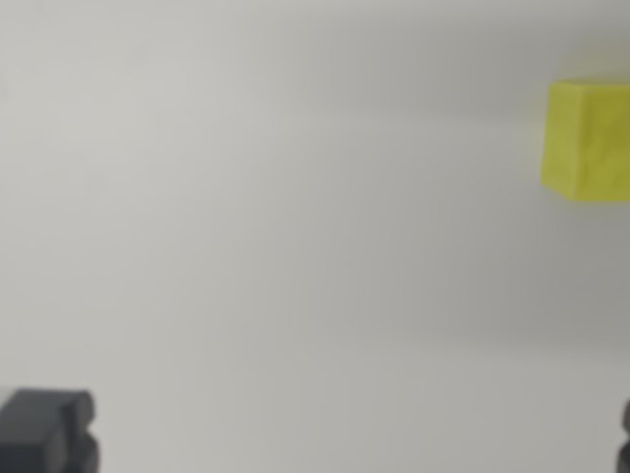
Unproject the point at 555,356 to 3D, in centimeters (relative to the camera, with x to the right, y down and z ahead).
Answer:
(14.6, 7.3, 39.9)

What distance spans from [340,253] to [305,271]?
23 mm

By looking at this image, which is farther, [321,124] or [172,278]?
[172,278]

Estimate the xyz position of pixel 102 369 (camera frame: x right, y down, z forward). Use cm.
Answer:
(-12.7, 7.9, 41.3)

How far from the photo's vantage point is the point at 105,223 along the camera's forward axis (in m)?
0.39

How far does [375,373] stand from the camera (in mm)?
408

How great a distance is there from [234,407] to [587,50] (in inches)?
11.42

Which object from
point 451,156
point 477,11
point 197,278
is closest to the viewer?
point 477,11

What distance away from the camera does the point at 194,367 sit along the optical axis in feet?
1.35

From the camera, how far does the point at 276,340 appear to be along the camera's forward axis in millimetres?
404

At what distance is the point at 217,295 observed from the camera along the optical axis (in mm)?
397

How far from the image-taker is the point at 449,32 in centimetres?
34.9

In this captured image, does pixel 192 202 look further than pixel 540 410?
No

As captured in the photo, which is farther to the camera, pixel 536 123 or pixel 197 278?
pixel 197 278

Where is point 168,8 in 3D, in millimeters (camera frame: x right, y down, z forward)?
(-75, -118, 354)

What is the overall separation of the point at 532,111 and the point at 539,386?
16.9cm

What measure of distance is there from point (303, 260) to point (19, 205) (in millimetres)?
160

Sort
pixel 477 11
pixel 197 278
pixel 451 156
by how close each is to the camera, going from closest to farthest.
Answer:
pixel 477 11, pixel 451 156, pixel 197 278

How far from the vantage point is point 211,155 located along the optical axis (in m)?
0.38

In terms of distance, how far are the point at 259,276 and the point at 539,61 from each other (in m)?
0.20

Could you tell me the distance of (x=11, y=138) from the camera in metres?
0.38

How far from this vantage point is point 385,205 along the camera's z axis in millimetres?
378

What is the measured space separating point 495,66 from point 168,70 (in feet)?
0.57
